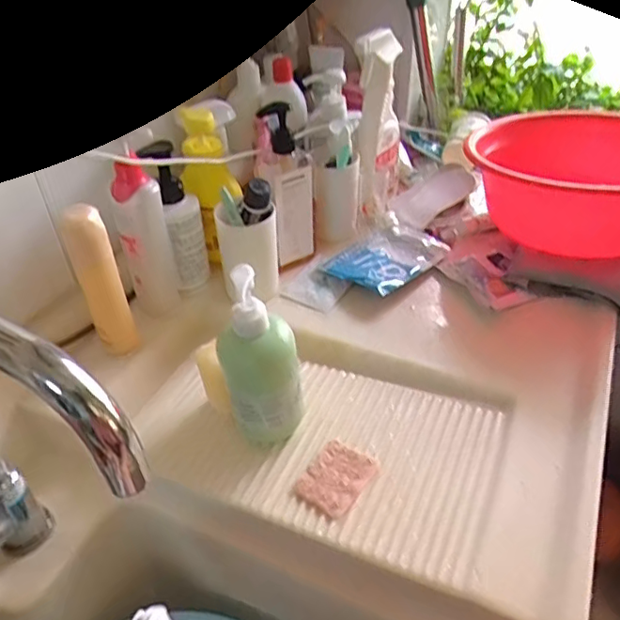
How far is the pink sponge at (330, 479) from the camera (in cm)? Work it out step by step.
Edges: (356, 449), (314, 507)
Real size: about 6.6 cm
Apparent size = sqrt((356 - 314)^2 + (507 - 449)^2) = 72 px
Focal length: about 570 px
Depth = focal length * real size / apparent size = 570 * 6.6 / 72 = 52.2 cm
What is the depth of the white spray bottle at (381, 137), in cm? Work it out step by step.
Edges: (378, 28), (378, 217)
Real size: about 25.9 cm
Apparent size = 217 - 28 = 189 px
Depth = focal length * real size / apparent size = 570 * 25.9 / 189 = 78.1 cm
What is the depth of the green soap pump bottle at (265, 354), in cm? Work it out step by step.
Edges: (234, 266), (284, 440)
Real size: about 16.3 cm
Apparent size = sqrt((284 - 234)^2 + (440 - 266)^2) = 181 px
Depth = focal length * real size / apparent size = 570 * 16.3 / 181 = 51.3 cm
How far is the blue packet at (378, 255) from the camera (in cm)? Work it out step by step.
Edges: (322, 270), (449, 248)
Real size: about 17.1 cm
Apparent size = sqrt((449 - 322)^2 + (270 - 248)^2) = 129 px
Depth = focal length * real size / apparent size = 570 * 17.1 / 129 = 75.6 cm
